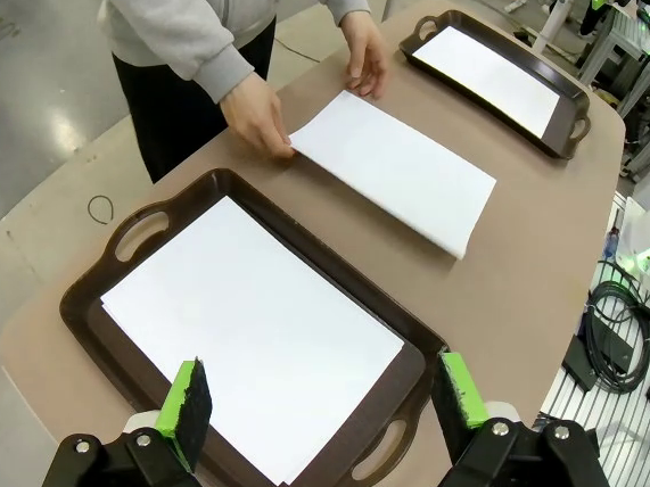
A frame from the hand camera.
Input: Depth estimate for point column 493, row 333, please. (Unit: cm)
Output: 50.3 cm.
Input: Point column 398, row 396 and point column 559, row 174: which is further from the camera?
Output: Point column 559, row 174, it's more distant.
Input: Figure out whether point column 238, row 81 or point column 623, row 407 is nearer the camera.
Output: It's point column 238, row 81.
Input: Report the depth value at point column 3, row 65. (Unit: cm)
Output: About 174.8 cm from the camera.
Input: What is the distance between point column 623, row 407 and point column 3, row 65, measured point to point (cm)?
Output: About 308.3 cm, straight-line.
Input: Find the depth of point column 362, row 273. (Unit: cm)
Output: Depth: 48.5 cm.
